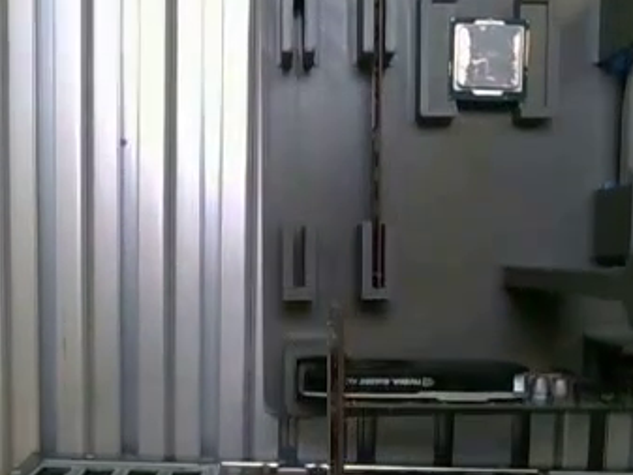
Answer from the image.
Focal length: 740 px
Before I pick it up, is the small square silver processor chip wider than 20 mm? Yep
depth of the small square silver processor chip
(in mm) Reply in plain English. The camera is 334 mm from the small square silver processor chip.
